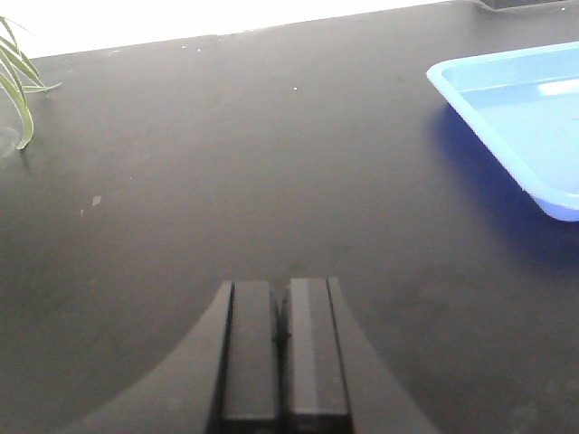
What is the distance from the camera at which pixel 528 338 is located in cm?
23.8

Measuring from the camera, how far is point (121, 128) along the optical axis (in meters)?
0.52

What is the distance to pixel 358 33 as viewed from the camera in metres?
0.69

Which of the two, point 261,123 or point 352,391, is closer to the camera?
point 352,391

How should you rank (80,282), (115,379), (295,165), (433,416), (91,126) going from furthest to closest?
(91,126) → (295,165) → (80,282) → (115,379) → (433,416)

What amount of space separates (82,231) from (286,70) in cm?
35.4

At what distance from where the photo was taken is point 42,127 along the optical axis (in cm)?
55.0

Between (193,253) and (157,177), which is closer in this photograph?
(193,253)

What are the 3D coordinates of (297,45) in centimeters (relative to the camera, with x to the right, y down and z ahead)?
(2.5, -23.5, 68.0)

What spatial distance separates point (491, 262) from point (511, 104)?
0.726 ft

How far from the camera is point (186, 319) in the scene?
0.28 metres

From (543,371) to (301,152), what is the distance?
26.3 cm

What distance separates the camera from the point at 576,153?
358 millimetres

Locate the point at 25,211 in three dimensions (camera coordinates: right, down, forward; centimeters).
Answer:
(-23.0, 1.1, 40.1)

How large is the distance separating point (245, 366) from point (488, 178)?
1.047 ft

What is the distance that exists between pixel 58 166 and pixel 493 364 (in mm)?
429

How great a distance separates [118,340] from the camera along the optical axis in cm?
27.0

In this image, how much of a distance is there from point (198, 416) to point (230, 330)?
0.093ft

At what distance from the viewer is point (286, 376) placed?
8.0 centimetres

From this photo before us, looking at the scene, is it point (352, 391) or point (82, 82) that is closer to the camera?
point (352, 391)

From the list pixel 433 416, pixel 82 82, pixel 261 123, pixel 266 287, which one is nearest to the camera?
pixel 266 287

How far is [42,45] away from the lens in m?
0.80

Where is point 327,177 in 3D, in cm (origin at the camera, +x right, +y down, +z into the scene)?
(4.0, -1.8, 38.3)
